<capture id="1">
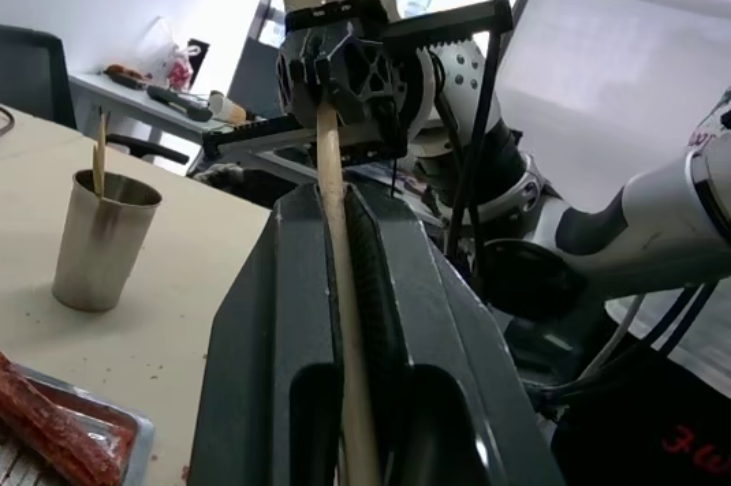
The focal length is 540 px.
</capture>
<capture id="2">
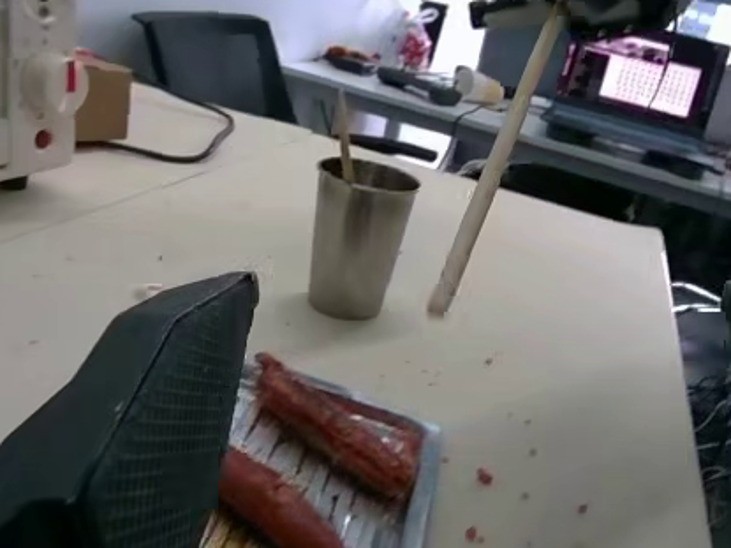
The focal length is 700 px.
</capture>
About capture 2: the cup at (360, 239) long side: 10.0 cm.
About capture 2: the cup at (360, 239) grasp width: 5.2 cm.
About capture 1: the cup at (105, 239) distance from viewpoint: 36.7 cm.
